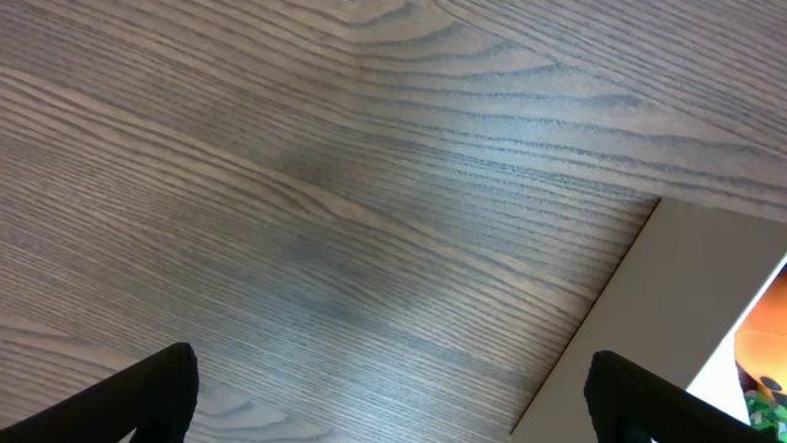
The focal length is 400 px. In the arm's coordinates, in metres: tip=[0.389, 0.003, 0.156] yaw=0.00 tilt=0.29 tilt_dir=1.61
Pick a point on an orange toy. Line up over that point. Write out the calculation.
Orange toy: at (760, 334)
Spot straight below the gripper: (396, 232)
Gap right in the picture ≈ 0.193 m
Gap up in the picture ≈ -0.041 m
Picture right, in the arm's axes = (cos(yaw), sin(yaw)) = (cos(0.00), sin(0.00)) = (1.000, 0.000)
Picture up, in the arm's axes = (-sin(yaw), cos(yaw)) = (0.000, 1.000)
Move = gap right · picture right + gap up · picture up = 0.193 · (1.000, 0.000) + (-0.041) · (0.000, 1.000) = (0.193, -0.041) m
Target = tip + move = (0.389, 0.003) + (0.193, -0.041) = (0.582, -0.038) m
Length of the move = √(0.193² + (-0.041)²) = 0.197 m
Already lined up (within 0.02 m)? 0.197 ≥ 0.02, so no
